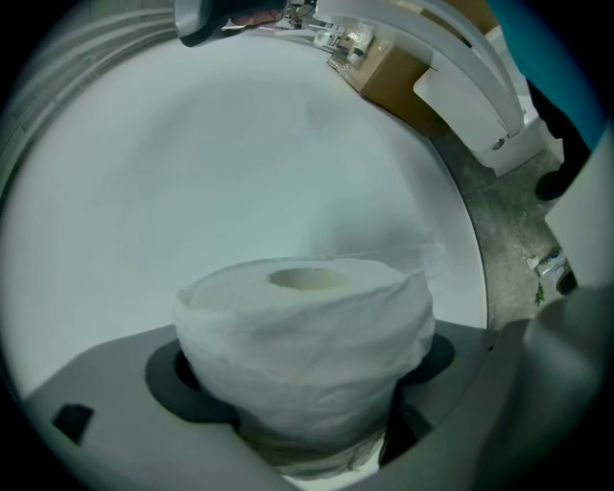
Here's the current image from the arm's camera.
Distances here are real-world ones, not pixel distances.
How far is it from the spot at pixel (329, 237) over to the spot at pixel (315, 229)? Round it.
2 cm
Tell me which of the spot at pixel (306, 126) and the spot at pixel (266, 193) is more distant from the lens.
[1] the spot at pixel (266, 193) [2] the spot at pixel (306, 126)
2
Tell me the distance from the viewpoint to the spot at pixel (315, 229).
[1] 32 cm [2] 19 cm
2
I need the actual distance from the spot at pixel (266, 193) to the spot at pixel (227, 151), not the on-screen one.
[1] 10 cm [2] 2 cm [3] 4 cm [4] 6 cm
1
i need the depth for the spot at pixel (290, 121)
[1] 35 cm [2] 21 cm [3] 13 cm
2
